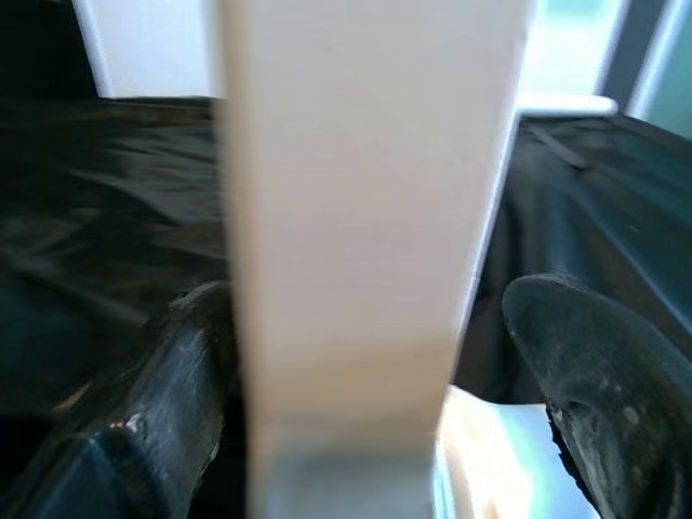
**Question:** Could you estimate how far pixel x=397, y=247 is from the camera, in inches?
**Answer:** Roughly 2.4 in.

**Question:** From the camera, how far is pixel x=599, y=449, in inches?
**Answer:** Roughly 2.7 in.

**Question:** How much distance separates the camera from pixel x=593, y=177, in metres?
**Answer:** Roughly 0.421 m.

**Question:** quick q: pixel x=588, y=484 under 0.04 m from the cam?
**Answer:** No.

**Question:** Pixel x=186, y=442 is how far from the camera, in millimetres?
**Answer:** Roughly 67 mm.

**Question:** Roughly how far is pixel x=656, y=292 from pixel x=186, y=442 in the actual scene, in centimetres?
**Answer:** Roughly 25.3 cm.

